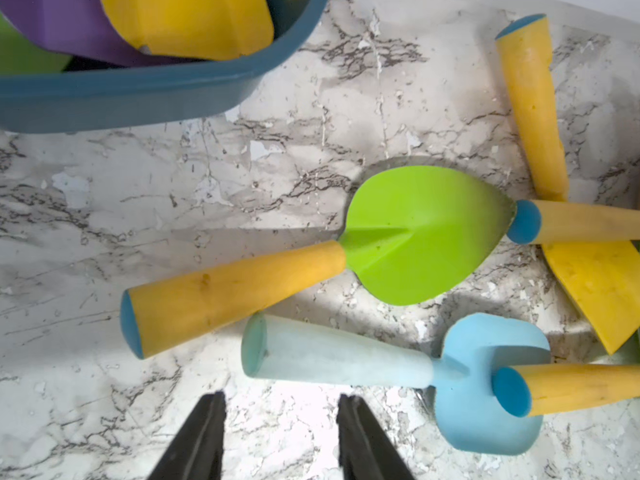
Q1. Robot, how far forward along the gripper's pointing direction is the shovel at pixel x=287, y=348 from your fingertips?
Options: 17 mm | 37 mm
A1. 37 mm

Q2. Left or right: which way must the jaws travel to line up with the yellow handle at pixel x=171, y=310?
Options: right | left
A2. left

Q3. To get my fingers lined up with the shovel at pixel x=287, y=348, which way and how far do I move sideways?
A3. 3 mm right

Q4. Suppose you drive the end effector forward by 10 mm. Would you still come up short of the yellow handle at pixel x=171, y=310?
Options: No | Yes
A4. Yes

